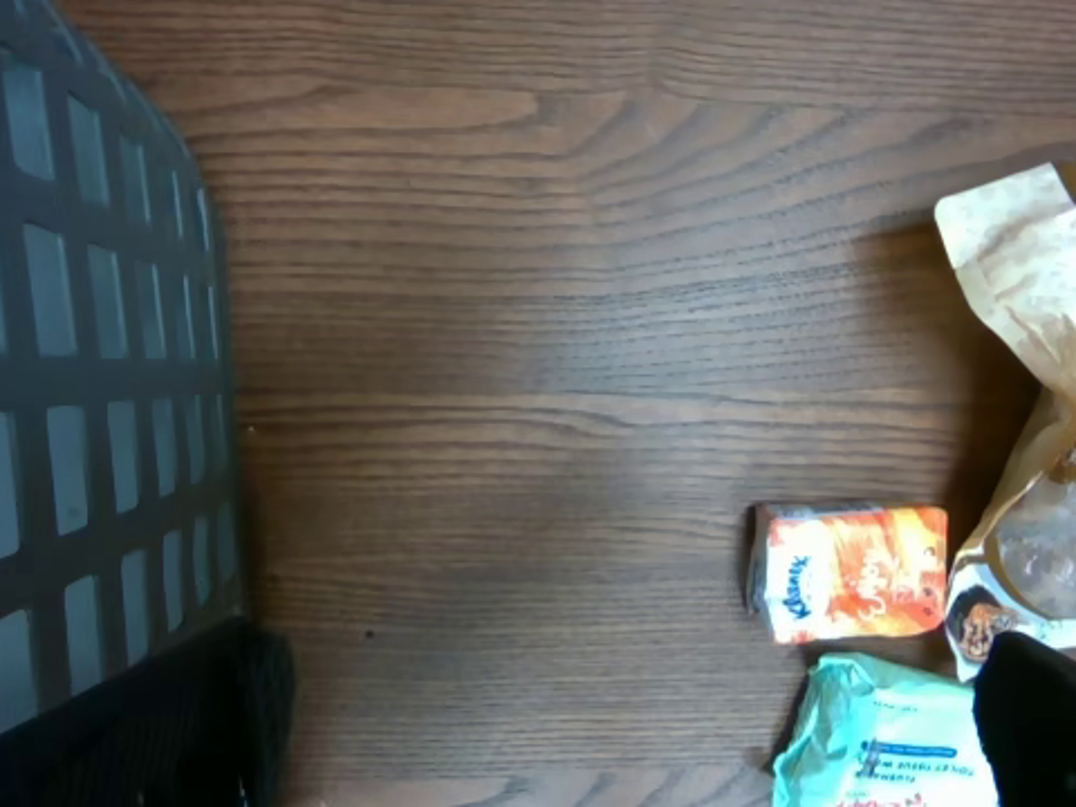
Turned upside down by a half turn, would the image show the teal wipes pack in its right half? no
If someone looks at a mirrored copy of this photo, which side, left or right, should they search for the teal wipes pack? left
